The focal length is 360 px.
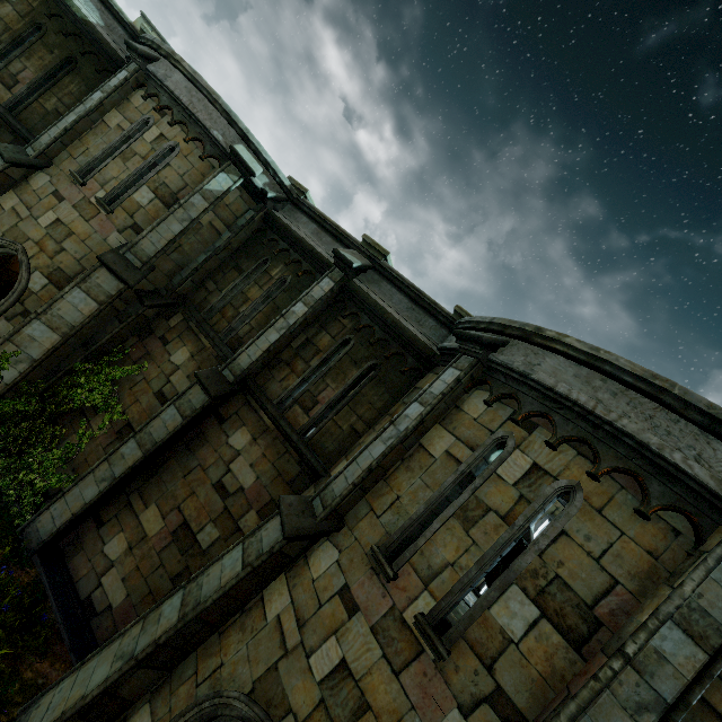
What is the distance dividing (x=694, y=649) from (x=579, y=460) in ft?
6.33

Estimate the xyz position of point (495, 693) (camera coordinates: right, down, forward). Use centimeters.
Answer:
(147, 362, 393)

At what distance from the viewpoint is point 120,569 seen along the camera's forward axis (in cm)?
784

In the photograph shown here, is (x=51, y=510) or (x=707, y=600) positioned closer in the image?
(x=707, y=600)

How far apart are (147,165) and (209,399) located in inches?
262

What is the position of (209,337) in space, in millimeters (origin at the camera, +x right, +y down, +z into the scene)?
(-4101, -625, 9758)

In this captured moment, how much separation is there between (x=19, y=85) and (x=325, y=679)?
649 inches

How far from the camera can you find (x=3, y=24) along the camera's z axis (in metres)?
10.2

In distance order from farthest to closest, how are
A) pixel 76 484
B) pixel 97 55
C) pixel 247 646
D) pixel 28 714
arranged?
pixel 97 55, pixel 76 484, pixel 28 714, pixel 247 646

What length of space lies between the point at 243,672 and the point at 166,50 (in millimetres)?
13951

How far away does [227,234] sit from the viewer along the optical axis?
412 inches

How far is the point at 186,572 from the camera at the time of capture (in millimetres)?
7602

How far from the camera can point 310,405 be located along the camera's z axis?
8.61 metres

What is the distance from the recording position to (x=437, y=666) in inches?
165

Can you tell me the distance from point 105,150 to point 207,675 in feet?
39.4

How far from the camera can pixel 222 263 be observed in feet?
35.2

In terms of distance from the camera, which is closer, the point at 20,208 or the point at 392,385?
the point at 392,385

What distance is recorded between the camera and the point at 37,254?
366 inches

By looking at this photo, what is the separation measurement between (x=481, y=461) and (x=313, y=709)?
3.72 m

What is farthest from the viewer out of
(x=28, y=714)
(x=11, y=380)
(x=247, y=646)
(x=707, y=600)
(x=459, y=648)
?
(x=11, y=380)

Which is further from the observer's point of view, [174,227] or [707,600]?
[174,227]

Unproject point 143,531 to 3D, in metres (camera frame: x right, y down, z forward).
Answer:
(-4.85, 3.82, 8.07)

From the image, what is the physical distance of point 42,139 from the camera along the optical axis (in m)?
9.73
